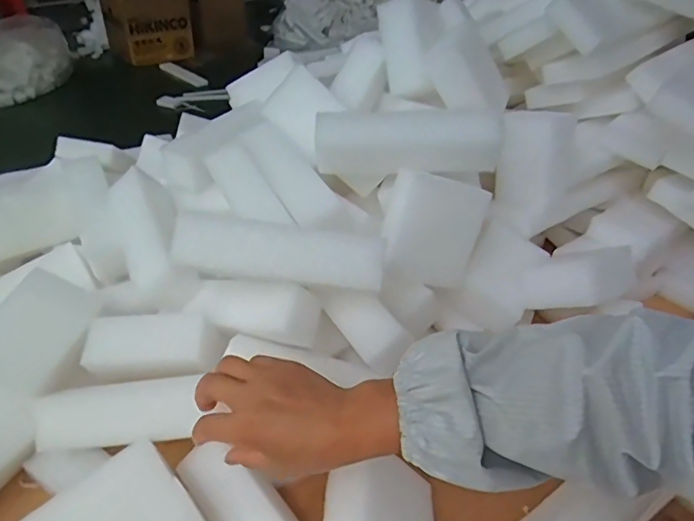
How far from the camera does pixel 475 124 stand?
58.8cm

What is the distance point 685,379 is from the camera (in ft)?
0.88

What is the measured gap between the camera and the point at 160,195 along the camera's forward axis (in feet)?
2.12

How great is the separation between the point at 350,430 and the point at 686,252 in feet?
1.91

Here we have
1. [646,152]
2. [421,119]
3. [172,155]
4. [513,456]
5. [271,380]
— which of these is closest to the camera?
[513,456]

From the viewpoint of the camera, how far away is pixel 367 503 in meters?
0.40

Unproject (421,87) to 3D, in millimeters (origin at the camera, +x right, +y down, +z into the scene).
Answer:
(92, -212, 639)

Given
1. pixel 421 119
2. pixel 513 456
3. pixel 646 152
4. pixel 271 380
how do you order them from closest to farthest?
1. pixel 513 456
2. pixel 271 380
3. pixel 421 119
4. pixel 646 152

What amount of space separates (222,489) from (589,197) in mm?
590

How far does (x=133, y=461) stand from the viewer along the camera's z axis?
17.23 inches

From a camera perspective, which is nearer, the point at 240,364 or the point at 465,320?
the point at 240,364

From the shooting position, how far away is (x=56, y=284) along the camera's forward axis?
52.9cm

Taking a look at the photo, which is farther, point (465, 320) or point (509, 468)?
point (465, 320)

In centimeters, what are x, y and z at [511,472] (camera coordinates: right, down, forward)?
(10.5, 13.4, 32.8)

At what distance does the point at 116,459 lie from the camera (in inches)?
17.17

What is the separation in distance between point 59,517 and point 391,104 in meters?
0.54

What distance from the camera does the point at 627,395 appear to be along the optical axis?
0.968 ft

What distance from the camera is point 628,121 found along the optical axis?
2.328 ft

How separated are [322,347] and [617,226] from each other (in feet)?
1.43

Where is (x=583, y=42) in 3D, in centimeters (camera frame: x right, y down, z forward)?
(28.7, -26.4, 63.3)

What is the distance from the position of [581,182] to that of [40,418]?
676 millimetres

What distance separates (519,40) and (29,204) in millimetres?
678
